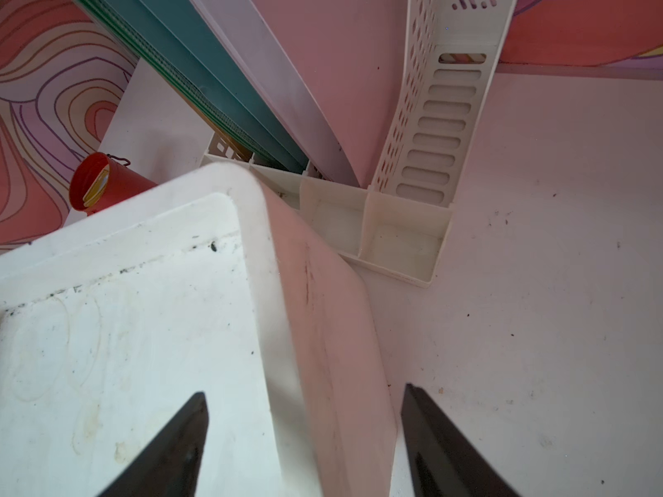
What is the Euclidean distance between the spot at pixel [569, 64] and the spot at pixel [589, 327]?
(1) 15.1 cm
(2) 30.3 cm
2
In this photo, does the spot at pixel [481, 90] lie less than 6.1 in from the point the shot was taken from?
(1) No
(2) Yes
1
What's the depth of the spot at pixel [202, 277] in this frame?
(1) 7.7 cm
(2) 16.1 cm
2
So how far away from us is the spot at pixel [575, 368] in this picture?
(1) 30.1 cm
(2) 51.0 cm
1
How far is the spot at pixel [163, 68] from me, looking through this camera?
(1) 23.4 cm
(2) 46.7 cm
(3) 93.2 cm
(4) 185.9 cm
1
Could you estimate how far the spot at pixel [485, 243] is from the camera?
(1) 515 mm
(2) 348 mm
2
